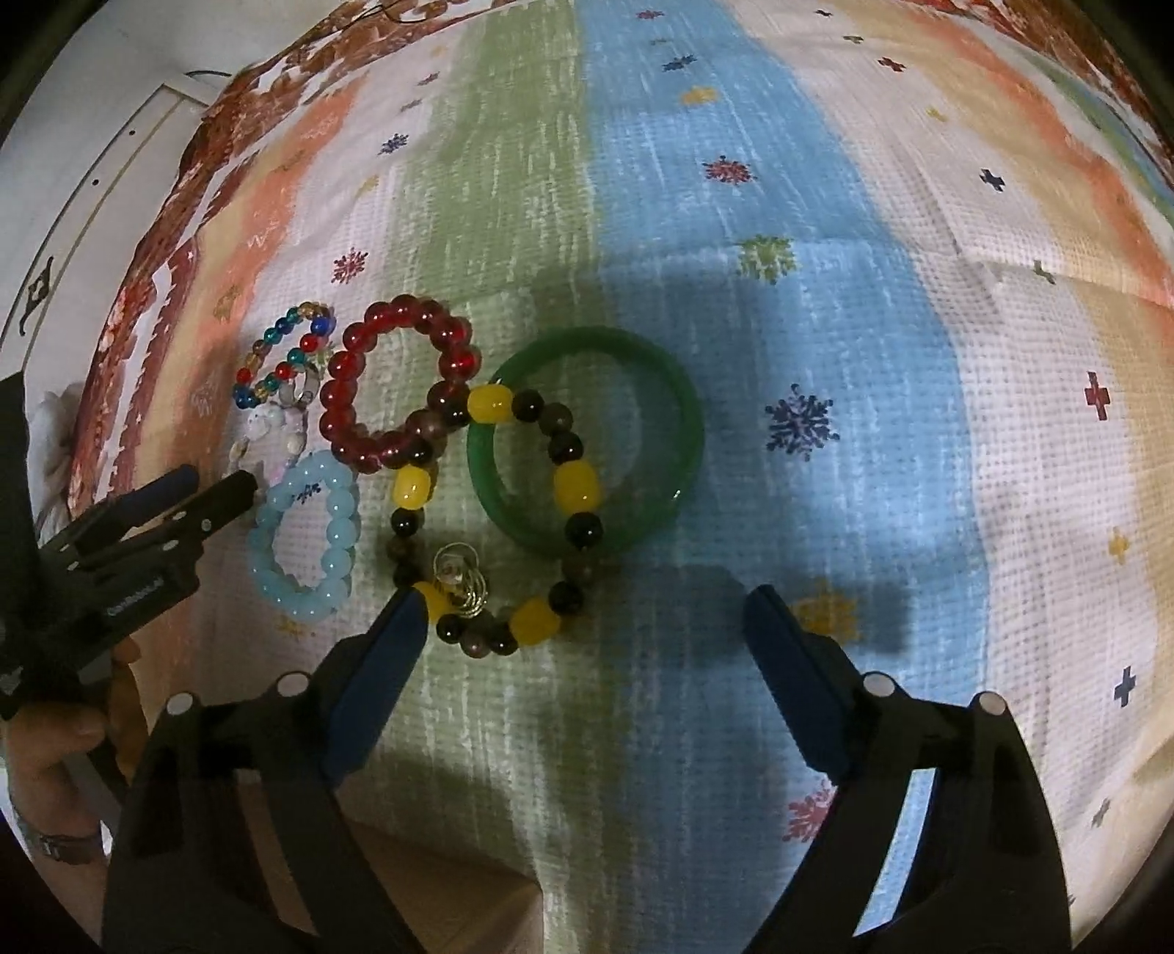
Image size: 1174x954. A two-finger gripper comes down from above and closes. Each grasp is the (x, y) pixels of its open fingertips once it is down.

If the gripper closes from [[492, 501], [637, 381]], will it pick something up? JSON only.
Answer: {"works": true}

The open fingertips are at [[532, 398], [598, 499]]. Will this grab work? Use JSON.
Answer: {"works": false, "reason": "too_narrow"}

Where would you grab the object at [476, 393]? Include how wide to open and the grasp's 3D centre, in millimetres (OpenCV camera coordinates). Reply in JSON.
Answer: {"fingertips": [[514, 489], [613, 401]], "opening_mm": 39, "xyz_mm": [-7, -9, 134]}

